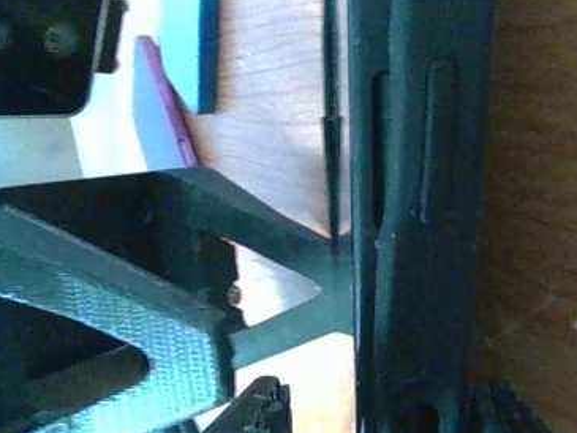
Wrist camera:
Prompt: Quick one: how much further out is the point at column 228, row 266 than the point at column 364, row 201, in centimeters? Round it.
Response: The point at column 228, row 266 is 12 cm farther back.

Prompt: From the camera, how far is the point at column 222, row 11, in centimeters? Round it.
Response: Close to 24 cm.

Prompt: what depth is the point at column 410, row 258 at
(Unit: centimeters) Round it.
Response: It's about 8 cm away.

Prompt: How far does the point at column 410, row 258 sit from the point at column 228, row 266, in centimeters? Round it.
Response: About 12 cm apart.

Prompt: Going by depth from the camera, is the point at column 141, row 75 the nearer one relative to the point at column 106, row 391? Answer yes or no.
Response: No

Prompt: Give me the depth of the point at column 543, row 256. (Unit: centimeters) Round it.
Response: The point at column 543, row 256 sits about 10 cm away.

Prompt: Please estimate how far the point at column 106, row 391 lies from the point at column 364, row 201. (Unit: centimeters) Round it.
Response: I get 12 cm.

